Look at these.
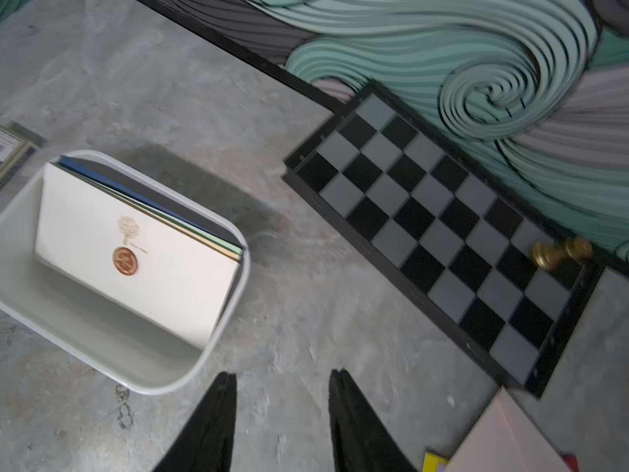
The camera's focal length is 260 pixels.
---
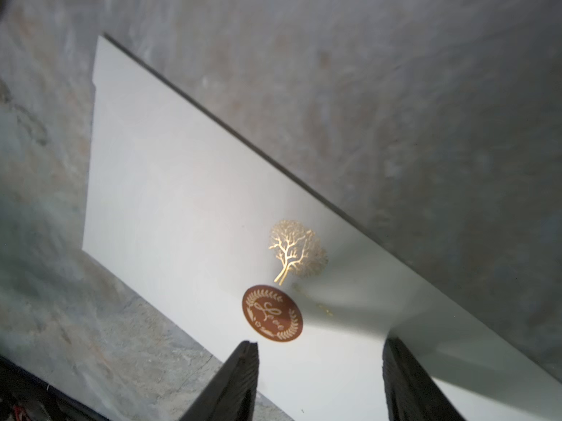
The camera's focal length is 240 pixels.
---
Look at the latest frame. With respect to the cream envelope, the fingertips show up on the right side of the frame.
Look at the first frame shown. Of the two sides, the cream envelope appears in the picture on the left.
